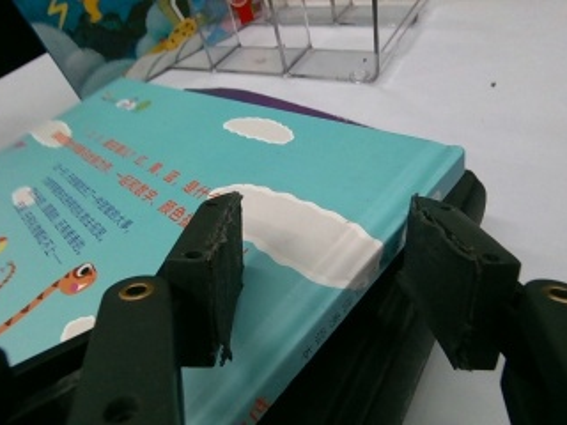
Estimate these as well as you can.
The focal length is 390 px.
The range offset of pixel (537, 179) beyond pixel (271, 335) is 9.9 centimeters.
